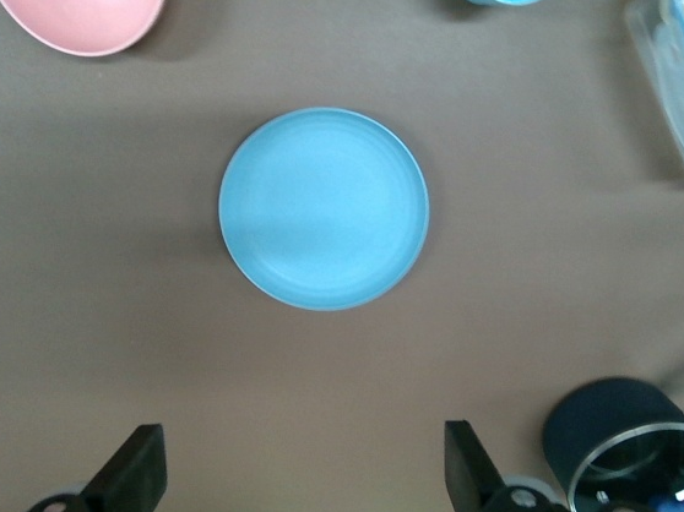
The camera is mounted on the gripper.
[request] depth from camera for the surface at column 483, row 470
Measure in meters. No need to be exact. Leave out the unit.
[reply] 0.12
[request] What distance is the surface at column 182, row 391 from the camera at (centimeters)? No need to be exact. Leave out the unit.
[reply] 55
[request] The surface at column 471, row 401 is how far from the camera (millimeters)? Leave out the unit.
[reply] 560
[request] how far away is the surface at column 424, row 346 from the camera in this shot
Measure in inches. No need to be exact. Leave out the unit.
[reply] 21
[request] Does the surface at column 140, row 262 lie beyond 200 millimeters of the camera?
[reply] yes
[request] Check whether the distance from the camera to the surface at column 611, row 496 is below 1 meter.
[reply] yes
